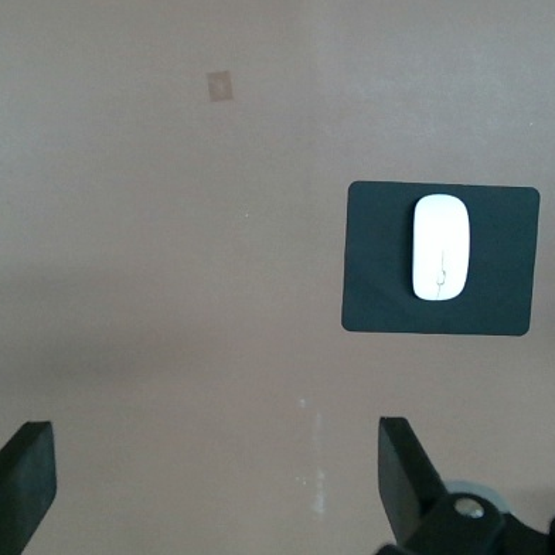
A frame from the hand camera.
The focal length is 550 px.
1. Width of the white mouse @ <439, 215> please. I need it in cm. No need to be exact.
6
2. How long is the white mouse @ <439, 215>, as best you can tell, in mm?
112
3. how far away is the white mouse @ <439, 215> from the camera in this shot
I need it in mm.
578
